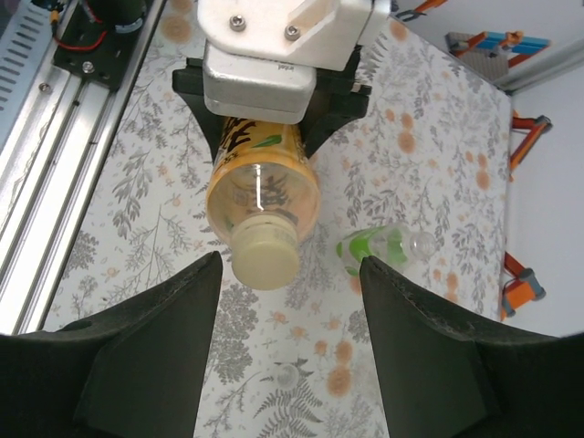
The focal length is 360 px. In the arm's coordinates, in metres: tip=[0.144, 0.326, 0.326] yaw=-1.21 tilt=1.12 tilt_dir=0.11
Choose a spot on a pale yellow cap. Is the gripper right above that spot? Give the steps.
Pale yellow cap: pixel (265, 257)
Spot straight below the gripper: (276, 265)
Error right in the image ≈ -0.005 m
Error up in the image ≈ 0.003 m
Image right, in the arm's axes = (cos(yaw), sin(yaw)) = (cos(-1.21), sin(-1.21)) = (0.353, -0.936)
Image up, in the arm's axes = (-sin(yaw), cos(yaw)) = (0.936, 0.353)
Move = error right × image right + error up × image up = -0.005 × (0.353, -0.936) + 0.003 × (0.936, 0.353) = (0.001, 0.006) m
Target = tip + move = (0.144, 0.326) + (0.001, 0.006) = (0.145, 0.332) m
Distance to move = √(0.001² + 0.006²) = 0.006 m
Lined up (within 0.02 m)? 0.006 < 0.02, so yes
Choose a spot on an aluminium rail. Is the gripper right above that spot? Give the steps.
Aluminium rail: pixel (55, 155)
Spot straight below the gripper: (276, 265)
Error right in the image ≈ -0.132 m
Error up in the image ≈ 0.130 m
Image right, in the arm's axes = (cos(yaw), sin(yaw)) = (cos(-1.21), sin(-1.21)) = (0.353, -0.936)
Image up, in the arm's axes = (-sin(yaw), cos(yaw)) = (0.936, 0.353)
Move = error right × image right + error up × image up = -0.132 × (0.353, -0.936) + 0.130 × (0.936, 0.353) = (0.075, 0.169) m
Target = tip + move = (0.144, 0.326) + (0.075, 0.169) = (0.219, 0.495) m
Distance to move = √(0.075² + 0.169²) = 0.185 m
Lined up (within 0.02 m)? 0.185 ≥ 0.02, so no
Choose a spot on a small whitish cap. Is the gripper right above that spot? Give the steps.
Small whitish cap: pixel (285, 374)
Spot straight below the gripper: (276, 265)
Error right in the image ≈ 0.154 m
Error up in the image ≈ -0.123 m
Image right, in the arm's axes = (cos(yaw), sin(yaw)) = (cos(-1.21), sin(-1.21)) = (0.353, -0.936)
Image up, in the arm's axes = (-sin(yaw), cos(yaw)) = (0.936, 0.353)
Move = error right × image right + error up × image up = 0.154 × (0.353, -0.936) + (-0.123) × (0.936, 0.353) = (-0.061, -0.188) m
Target = tip + move = (0.144, 0.326) + (-0.061, -0.188) = (0.083, 0.138) m
Distance to move = √((-0.061)² + (-0.188)²) = 0.198 m
Lined up (within 0.02 m)? 0.198 ≥ 0.02, so no
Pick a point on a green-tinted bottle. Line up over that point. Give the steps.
Green-tinted bottle: pixel (379, 248)
Spot straight below the gripper: (276, 265)
Error right in the image ≈ 0.222 m
Error up in the image ≈ 0.037 m
Image right, in the arm's axes = (cos(yaw), sin(yaw)) = (cos(-1.21), sin(-1.21)) = (0.353, -0.936)
Image up, in the arm's axes = (-sin(yaw), cos(yaw)) = (0.936, 0.353)
Move = error right × image right + error up × image up = 0.222 × (0.353, -0.936) + 0.037 × (0.936, 0.353) = (0.113, -0.195) m
Target = tip + move = (0.144, 0.326) + (0.113, -0.195) = (0.257, 0.131) m
Distance to move = √(0.113² + (-0.195)²) = 0.225 m
Lined up before moving (within 0.02 m)? 0.225 ≥ 0.02, so no
